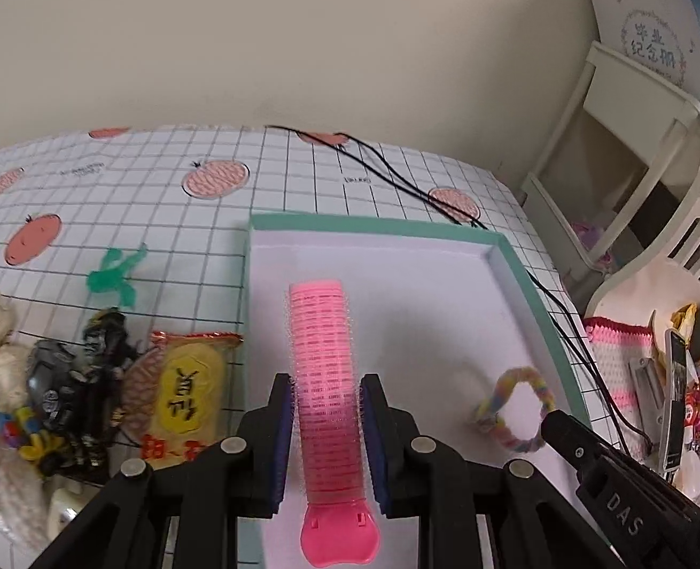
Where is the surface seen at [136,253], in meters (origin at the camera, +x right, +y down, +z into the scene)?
(-0.172, -0.027, 0.225)

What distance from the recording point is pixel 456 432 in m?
0.210

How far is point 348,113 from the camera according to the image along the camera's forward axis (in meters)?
0.484

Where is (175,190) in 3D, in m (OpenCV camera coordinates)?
(-0.173, -0.096, 0.285)

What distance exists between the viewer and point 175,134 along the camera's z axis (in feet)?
1.167

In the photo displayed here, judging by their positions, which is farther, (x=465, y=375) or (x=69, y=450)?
(x=465, y=375)

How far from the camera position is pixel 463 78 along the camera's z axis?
45.2cm

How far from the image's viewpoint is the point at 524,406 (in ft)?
0.787

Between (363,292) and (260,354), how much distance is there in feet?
0.330

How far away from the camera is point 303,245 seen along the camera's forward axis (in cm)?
28.5

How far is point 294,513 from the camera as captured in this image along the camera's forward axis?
5.97 inches

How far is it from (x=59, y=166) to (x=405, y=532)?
1.628 ft

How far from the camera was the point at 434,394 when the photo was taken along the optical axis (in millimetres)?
225

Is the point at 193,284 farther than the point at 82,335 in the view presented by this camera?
Yes

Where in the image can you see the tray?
[534, 301]

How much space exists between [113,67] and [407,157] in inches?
19.45

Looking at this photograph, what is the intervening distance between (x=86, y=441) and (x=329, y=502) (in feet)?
0.494

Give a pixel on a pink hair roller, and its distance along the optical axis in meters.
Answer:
(324, 360), 0.115 meters

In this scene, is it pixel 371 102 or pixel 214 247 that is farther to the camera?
pixel 371 102
